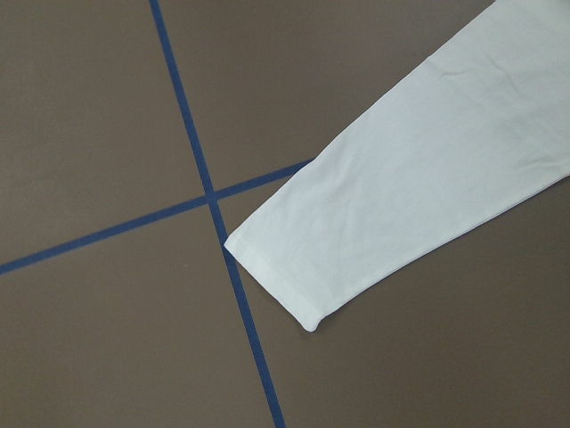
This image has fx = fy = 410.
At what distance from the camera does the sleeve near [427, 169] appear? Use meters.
0.435 m
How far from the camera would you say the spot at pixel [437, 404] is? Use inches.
15.7 in
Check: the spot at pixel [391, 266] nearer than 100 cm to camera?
Yes
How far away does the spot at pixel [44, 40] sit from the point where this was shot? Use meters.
0.483 m
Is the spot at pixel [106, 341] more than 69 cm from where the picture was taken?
No
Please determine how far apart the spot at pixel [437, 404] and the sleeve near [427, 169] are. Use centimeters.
23.3 cm
